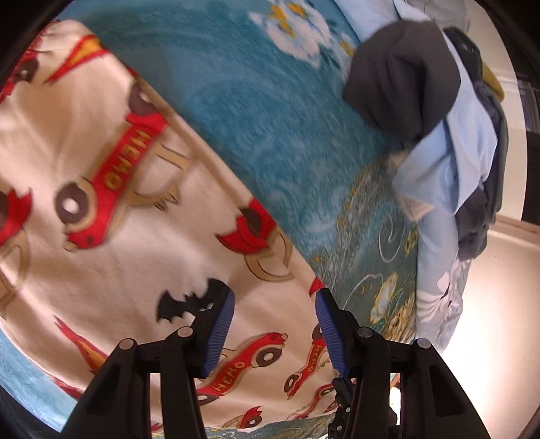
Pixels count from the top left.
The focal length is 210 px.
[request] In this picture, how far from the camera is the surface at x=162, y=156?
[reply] It's about 8.6cm away.
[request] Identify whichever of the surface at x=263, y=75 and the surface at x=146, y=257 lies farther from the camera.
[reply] It's the surface at x=263, y=75.
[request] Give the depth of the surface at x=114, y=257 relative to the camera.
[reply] About 8.0cm from the camera.
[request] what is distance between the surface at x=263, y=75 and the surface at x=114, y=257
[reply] It's about 14.5cm.
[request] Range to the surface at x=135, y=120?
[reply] The camera is 7.3cm from the surface at x=135, y=120.
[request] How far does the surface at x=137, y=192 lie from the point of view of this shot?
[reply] Its depth is about 8.1cm.
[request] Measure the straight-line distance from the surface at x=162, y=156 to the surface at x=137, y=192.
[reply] Approximately 2.2cm.
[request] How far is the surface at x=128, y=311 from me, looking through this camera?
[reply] The surface at x=128, y=311 sits about 8.7cm away.
